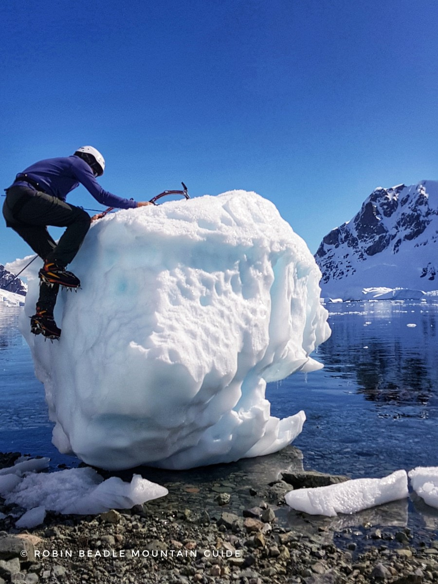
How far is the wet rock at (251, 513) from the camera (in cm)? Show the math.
Edges: (243, 511), (262, 513)
Actual size ~ 20.0 cm
Size in the image = sqrt((262 - 243)**2 + (513 - 511)**2) = 19 px
Focal length ~ 430 px
Distance from the camera = focal length * actual size / size in the image = 430 * 20.0 / 19 = 452.6 cm
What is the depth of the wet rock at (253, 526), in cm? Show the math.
Edges: (243, 524), (263, 524)
Actual size ~ 19.4 cm
Size in the image = 263 - 243 = 20 px
Distance from the camera = focal length * actual size / size in the image = 430 * 19.4 / 20 = 417.1 cm
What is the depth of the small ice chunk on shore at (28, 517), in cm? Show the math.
Edges: (15, 525), (46, 512)
Actual size ~ 34.0 cm
Size in the image = sqrt((46 - 15)**2 + (525 - 512)**2) = 34 px
Distance from the camera = focal length * actual size / size in the image = 430 * 34.0 / 34 = 430.0 cm
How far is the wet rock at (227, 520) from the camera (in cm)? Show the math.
Edges: (219, 517), (237, 523)
Actual size ~ 18.6 cm
Size in the image = sqrt((237 - 219)**2 + (523 - 517)**2) = 19 px
Distance from the camera = focal length * actual size / size in the image = 430 * 18.6 / 19 = 420.9 cm
